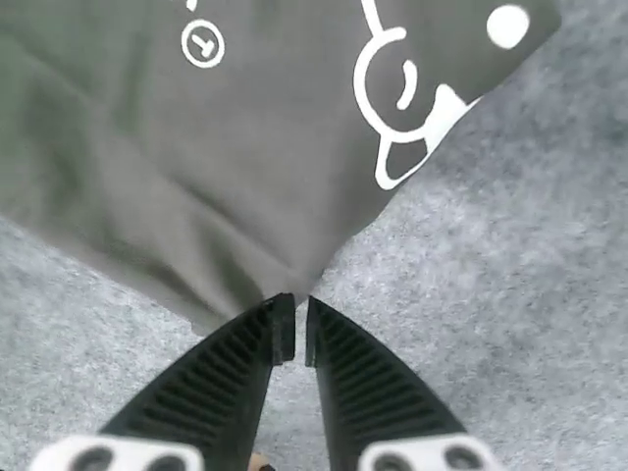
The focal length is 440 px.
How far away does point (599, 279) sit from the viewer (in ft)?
0.599

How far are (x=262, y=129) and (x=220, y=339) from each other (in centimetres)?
7.3

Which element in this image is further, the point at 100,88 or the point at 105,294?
the point at 105,294

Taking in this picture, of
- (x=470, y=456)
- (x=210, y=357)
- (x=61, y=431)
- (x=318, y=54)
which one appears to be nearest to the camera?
(x=470, y=456)

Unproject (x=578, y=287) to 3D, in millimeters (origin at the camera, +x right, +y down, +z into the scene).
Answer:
(106, 21, 185)

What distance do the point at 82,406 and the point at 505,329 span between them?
8.58 inches

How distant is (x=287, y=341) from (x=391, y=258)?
74mm

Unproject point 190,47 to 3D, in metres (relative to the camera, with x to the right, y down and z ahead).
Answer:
(-0.042, -0.059, 0.140)

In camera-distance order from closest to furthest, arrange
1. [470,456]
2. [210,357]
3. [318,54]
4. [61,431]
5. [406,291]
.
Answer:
[470,456] → [210,357] → [318,54] → [406,291] → [61,431]

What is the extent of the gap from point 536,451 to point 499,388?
5.9 centimetres

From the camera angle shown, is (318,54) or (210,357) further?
(318,54)

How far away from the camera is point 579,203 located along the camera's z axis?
166mm

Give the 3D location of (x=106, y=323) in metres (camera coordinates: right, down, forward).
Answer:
(-0.103, 0.042, 0.211)

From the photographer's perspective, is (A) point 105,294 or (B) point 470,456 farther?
(A) point 105,294

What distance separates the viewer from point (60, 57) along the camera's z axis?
0.145 metres

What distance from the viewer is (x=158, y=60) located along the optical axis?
5.62 inches

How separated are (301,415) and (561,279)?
0.147 m

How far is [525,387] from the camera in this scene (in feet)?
0.712

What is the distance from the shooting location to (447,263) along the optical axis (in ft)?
0.600

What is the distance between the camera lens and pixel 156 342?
0.711 feet

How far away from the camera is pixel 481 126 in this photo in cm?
15.3

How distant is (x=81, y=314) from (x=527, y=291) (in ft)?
0.661

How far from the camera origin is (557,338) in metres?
0.200
